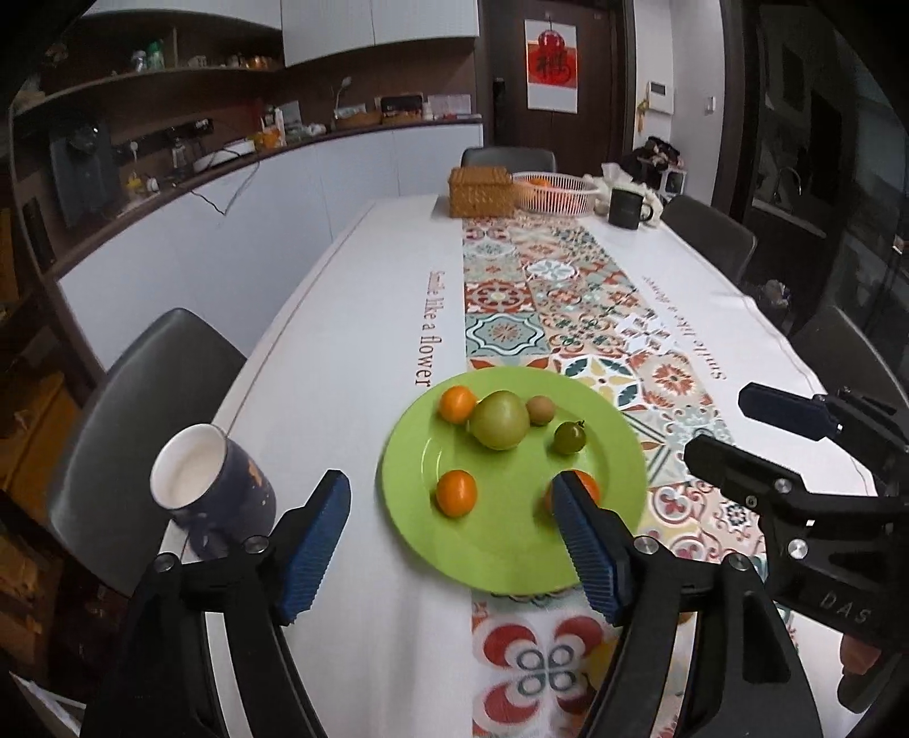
**Rotate the picture so its left edge becomes the top. Is the black mug at (x=626, y=203) now below or above the dark blue mug at (x=209, y=485)?**
below

**A gripper sweeps horizontally across the image from the right edge to the left edge. Which does it pass first, the black mug at (x=626, y=203) or the dark blue mug at (x=209, y=485)?**
the black mug

